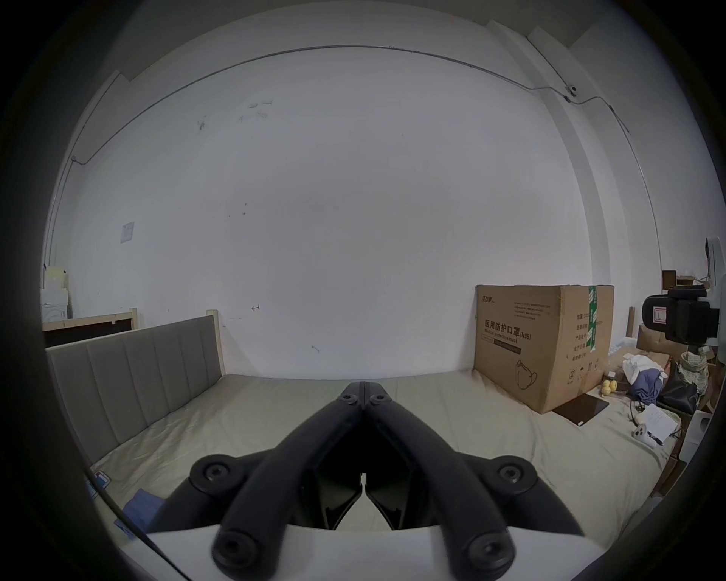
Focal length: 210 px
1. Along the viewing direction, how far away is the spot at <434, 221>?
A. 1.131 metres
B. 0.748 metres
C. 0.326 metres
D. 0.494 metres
A
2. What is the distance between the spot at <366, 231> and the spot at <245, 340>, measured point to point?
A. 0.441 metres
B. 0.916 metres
B
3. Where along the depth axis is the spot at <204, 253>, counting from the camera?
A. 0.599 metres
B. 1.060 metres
B
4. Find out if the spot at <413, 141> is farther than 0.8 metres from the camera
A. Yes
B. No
A
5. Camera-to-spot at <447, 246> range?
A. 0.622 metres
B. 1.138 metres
B
